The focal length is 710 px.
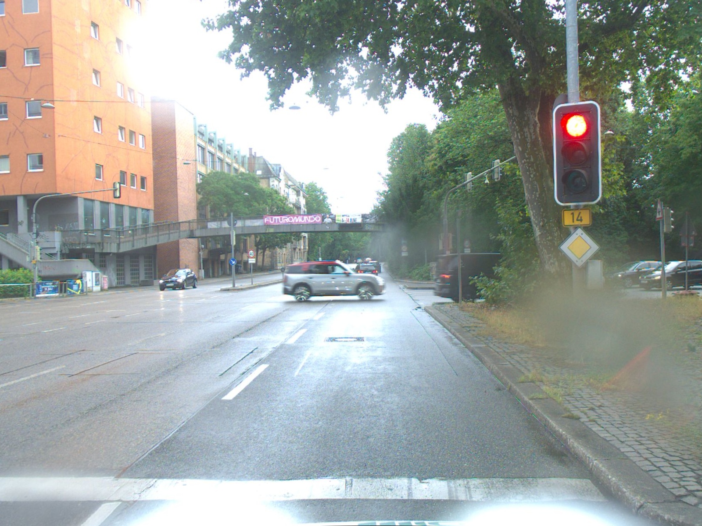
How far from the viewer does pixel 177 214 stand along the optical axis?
7828cm

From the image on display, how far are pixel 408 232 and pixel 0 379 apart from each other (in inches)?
2124

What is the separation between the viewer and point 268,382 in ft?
30.6

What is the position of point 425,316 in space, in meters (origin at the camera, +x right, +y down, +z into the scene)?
(2.11, 1.46, 20.10)

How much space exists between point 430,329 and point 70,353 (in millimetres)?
7571

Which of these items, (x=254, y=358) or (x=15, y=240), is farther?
(x=15, y=240)

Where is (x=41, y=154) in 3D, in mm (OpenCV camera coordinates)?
(-24152, -8082, 56332)

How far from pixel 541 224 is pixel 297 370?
13837 millimetres

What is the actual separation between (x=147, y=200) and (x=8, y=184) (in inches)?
636

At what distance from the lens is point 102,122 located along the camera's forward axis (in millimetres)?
63348

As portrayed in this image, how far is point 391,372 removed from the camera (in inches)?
394

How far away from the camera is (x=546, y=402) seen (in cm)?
732

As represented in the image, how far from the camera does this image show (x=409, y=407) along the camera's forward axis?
7.67m

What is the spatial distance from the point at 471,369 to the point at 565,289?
1247 cm

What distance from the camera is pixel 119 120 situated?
218 ft

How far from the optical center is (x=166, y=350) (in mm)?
13247

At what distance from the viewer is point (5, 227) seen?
197ft

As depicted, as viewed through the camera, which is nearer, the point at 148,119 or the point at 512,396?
the point at 512,396

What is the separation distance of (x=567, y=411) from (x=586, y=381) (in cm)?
140

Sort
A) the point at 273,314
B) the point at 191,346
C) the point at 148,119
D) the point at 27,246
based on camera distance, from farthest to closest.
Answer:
the point at 148,119 → the point at 27,246 → the point at 273,314 → the point at 191,346

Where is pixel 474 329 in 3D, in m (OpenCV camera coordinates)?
(2.59, 1.33, 14.71)

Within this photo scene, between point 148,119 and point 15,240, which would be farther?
point 148,119

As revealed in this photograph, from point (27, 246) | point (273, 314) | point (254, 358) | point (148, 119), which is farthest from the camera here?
point (148, 119)
